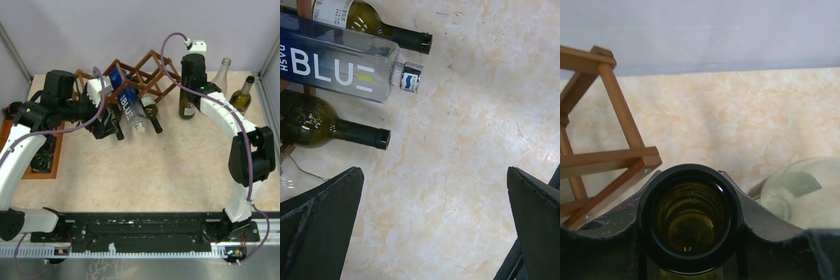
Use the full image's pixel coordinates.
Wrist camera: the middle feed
the dark green bottle at x=322, y=125 depth from viewpoint (m) = 0.34
the blue bottle at x=328, y=61 forward distance from tips along the tool axis (m) = 0.16
the blue bottle at x=328, y=61 left/right from fingers (m; use signs: + is left) = +0.11
